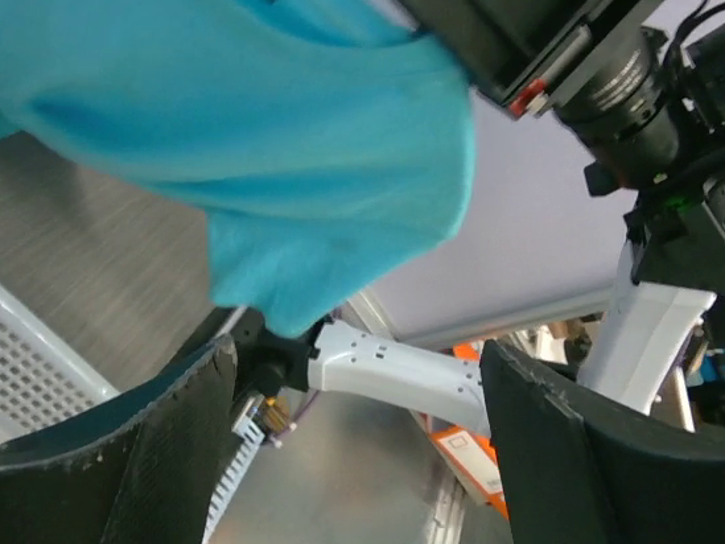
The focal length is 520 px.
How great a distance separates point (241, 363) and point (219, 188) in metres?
0.254

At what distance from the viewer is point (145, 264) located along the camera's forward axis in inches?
22.92

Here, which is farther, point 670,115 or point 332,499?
point 332,499

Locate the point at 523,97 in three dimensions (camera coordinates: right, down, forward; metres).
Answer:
(0.078, -0.085, 0.250)

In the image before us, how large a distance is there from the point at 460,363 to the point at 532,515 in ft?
1.365

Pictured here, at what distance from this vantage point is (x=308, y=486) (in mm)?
673

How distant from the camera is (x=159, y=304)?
1.907ft

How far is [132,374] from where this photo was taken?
1.744ft

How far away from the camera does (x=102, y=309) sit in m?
0.527

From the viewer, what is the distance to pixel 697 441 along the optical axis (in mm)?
71

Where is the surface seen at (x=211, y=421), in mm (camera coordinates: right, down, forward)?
(-37, 37, 127)

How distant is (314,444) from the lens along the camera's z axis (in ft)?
2.310

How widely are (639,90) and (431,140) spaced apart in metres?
0.112

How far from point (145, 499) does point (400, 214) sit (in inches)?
11.22

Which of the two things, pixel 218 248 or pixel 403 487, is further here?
pixel 403 487

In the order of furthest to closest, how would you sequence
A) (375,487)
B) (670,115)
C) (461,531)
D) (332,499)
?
1. (461,531)
2. (375,487)
3. (332,499)
4. (670,115)

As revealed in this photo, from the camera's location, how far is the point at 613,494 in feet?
0.234

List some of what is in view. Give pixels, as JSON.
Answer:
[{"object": "shirt", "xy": [215, 108]}]
